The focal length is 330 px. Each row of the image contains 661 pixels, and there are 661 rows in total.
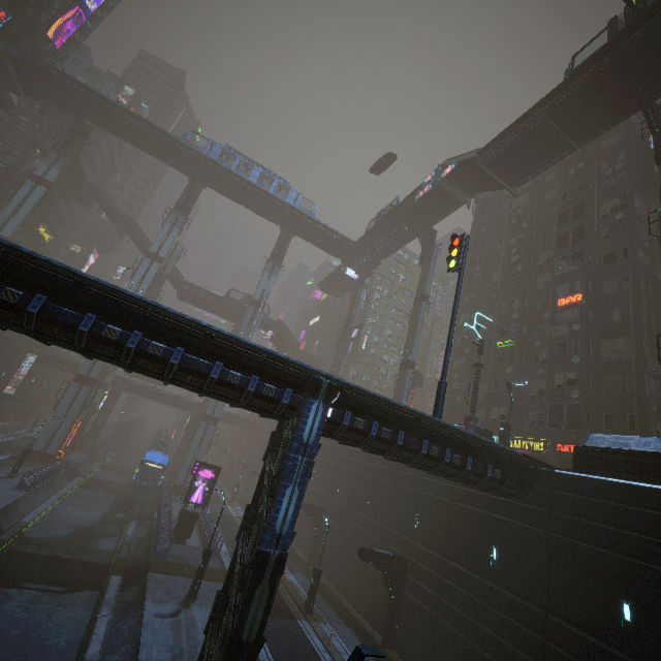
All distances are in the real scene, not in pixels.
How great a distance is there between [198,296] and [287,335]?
17745 mm

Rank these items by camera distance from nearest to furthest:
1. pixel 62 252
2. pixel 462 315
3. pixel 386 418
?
1. pixel 386 418
2. pixel 462 315
3. pixel 62 252

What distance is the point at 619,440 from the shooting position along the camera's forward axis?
15.3m

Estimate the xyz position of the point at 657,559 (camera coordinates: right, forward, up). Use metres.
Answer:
(11.98, 12.11, -8.38)

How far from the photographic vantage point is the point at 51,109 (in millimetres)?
45250

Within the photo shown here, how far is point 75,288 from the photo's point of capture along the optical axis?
32.4ft

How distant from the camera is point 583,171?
114 ft

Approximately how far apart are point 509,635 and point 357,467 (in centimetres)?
1700

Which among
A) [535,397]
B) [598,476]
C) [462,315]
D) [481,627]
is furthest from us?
[462,315]

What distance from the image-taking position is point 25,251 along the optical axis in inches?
358

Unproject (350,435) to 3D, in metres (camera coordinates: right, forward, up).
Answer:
(0.81, 13.36, -4.24)

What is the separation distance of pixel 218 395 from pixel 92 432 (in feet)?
192

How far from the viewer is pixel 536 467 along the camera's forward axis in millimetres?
16922

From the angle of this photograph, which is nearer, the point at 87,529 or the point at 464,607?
the point at 464,607

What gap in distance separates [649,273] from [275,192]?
146 feet

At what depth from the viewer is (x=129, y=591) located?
19.2m

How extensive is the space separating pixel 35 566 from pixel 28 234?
57.9 meters

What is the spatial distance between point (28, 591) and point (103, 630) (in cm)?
583

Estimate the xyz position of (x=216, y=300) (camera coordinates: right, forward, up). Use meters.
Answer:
(-20.91, 60.56, 5.58)

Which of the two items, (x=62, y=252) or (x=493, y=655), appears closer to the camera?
(x=493, y=655)

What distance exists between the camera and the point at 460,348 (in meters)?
39.8

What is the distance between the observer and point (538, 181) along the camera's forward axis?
41.3m

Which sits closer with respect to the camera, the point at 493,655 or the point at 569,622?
the point at 569,622
